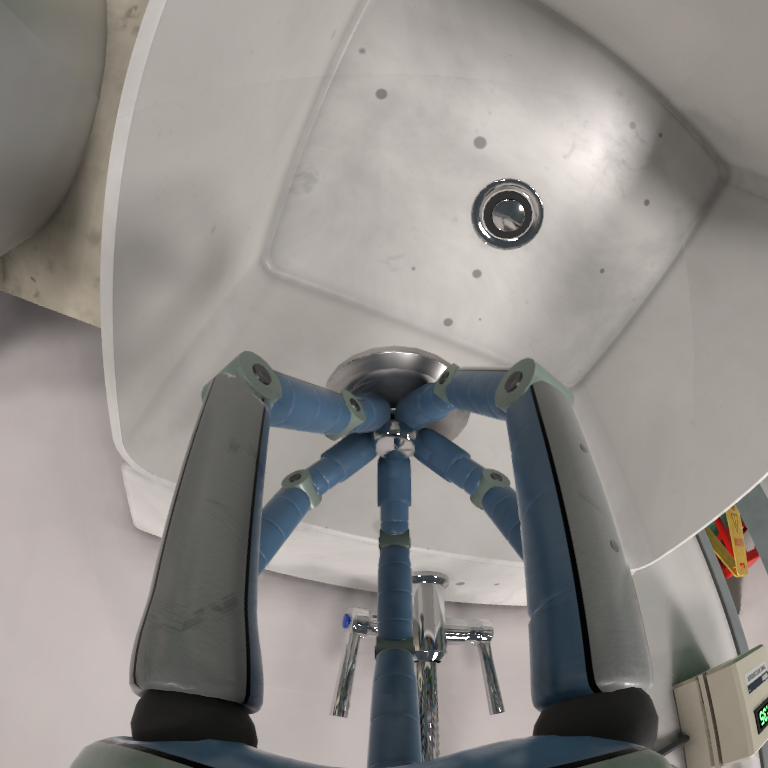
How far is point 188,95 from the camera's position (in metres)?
0.13

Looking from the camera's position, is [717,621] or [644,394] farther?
[717,621]

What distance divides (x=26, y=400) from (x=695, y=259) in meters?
0.87

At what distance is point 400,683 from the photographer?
100 mm

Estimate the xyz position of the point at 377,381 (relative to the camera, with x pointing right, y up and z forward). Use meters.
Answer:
(-0.003, 0.001, 0.163)

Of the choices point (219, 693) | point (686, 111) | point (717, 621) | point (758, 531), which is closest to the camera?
point (219, 693)

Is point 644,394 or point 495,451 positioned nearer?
point 495,451

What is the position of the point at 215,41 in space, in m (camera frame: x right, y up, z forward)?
(-0.079, 0.160, 0.123)

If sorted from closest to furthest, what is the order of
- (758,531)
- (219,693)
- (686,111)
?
(219,693) < (686,111) < (758,531)

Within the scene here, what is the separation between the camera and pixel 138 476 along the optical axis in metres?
0.25

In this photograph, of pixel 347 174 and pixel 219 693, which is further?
pixel 347 174

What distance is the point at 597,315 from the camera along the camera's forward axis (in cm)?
50.6

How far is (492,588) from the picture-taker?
0.37 m

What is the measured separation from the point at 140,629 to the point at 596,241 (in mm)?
546

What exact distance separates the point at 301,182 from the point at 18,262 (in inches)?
13.58

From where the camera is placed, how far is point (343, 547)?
0.30 meters

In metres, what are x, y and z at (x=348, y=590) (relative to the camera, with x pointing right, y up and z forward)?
(-0.036, -0.211, 0.365)

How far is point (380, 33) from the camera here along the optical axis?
0.29 m

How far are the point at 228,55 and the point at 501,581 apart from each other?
0.47 meters

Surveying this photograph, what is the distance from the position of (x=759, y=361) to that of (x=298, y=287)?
0.56 m

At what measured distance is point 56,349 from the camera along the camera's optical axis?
40.0 centimetres

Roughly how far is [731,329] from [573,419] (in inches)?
18.27

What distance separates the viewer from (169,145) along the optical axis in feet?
0.47
